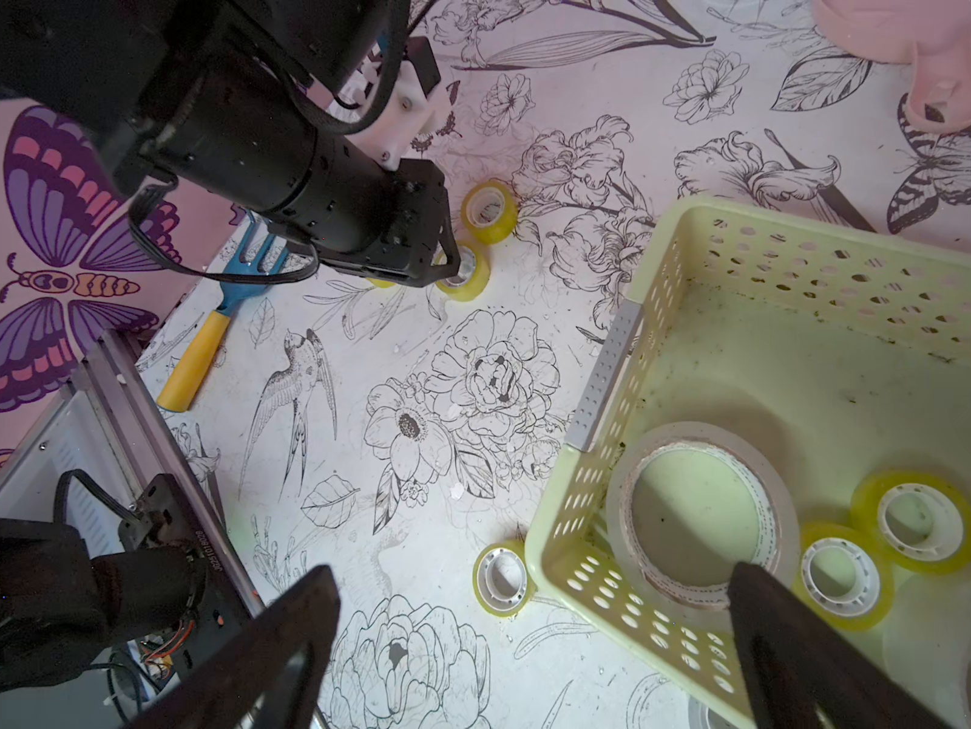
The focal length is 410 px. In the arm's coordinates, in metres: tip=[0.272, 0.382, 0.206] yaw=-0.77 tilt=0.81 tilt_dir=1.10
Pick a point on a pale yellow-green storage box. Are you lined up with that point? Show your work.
Pale yellow-green storage box: at (599, 568)
Spot straight below the gripper: (613, 536)
Error right in the image ≈ -0.012 m
Error up in the image ≈ -0.018 m
Image right, in the arm's axes = (cos(yaw), sin(yaw)) = (cos(-0.77), sin(-0.77)) = (0.718, -0.696)
Image up, in the arm's axes = (-sin(yaw), cos(yaw)) = (0.696, 0.718)
Move = error right × image right + error up × image up = -0.012 × (0.718, -0.696) + (-0.018) × (0.696, 0.718) = (-0.021, -0.005) m
Target = tip + move = (0.272, 0.382) + (-0.021, -0.005) = (0.251, 0.377) m
Length of the move = √((-0.021)² + (-0.005)²) = 0.022 m
Lined up (within 0.02 m)? 0.022 ≥ 0.02, so no
